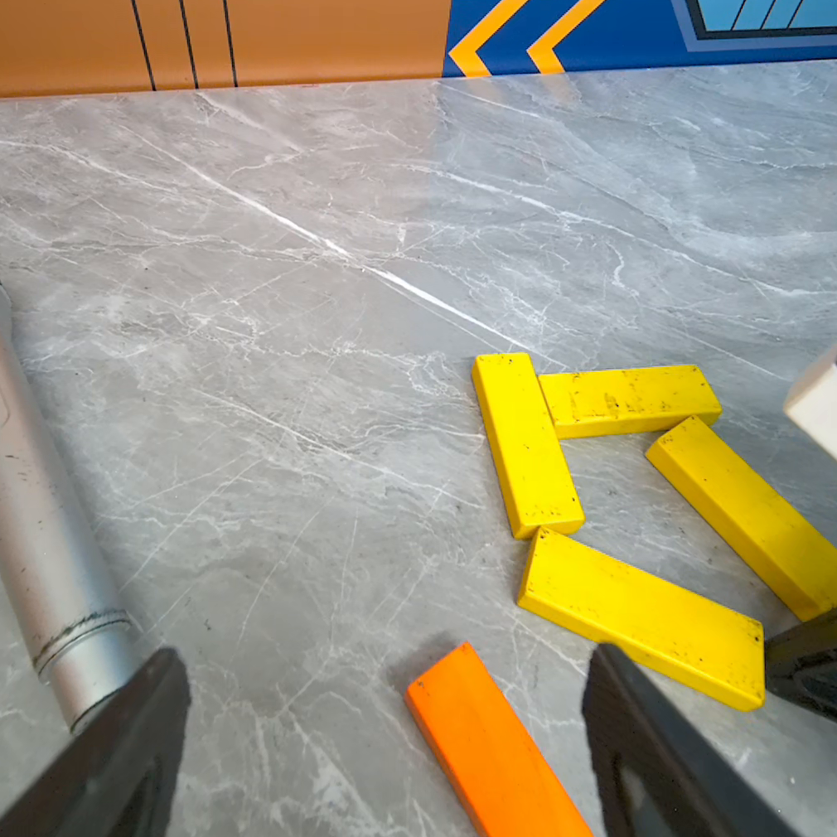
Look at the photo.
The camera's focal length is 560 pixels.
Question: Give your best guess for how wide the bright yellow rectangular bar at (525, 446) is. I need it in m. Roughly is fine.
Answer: 0.03 metres

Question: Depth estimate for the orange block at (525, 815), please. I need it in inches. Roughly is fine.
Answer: 7 inches

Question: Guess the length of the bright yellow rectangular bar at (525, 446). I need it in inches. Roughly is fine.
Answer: 3 inches

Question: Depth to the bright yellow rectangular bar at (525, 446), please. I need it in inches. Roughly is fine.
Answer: 10 inches

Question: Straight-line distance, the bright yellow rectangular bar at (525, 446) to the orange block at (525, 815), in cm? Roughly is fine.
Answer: 13 centimetres

